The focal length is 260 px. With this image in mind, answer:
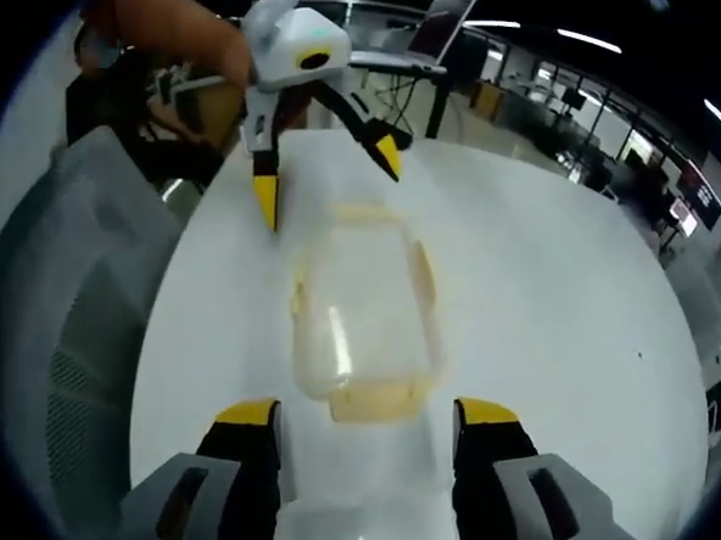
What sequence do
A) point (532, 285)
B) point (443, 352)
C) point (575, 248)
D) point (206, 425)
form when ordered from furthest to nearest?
point (575, 248)
point (532, 285)
point (443, 352)
point (206, 425)

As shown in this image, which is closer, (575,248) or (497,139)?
(575,248)

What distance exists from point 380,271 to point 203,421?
18.9cm

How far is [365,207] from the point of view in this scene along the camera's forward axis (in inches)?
11.30

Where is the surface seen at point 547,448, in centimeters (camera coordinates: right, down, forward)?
(15.5, 14.6, 13.1)

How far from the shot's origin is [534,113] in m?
2.900

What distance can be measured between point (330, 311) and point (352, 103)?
0.188 metres

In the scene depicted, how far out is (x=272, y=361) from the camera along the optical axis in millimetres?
167

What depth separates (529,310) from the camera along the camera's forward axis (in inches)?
8.66

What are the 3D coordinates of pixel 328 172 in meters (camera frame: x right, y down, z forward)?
(-0.044, -0.133, 0.330)

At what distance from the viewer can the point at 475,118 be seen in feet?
10.764

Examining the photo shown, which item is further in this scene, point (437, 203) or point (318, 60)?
point (437, 203)

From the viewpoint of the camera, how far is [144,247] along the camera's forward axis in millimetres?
205

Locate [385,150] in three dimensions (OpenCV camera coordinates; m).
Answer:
(0.023, -0.112, 0.222)

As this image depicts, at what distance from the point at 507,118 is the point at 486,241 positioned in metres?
4.435

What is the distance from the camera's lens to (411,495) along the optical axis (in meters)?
0.115

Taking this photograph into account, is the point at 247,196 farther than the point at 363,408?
Yes

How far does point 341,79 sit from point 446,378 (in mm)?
269

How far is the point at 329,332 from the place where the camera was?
0.612 feet

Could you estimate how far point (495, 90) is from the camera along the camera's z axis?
116.16 inches

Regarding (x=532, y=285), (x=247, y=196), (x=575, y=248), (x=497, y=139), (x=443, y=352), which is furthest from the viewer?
(x=497, y=139)

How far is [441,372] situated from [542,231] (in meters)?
0.292

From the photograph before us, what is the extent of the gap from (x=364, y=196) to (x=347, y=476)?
281 millimetres
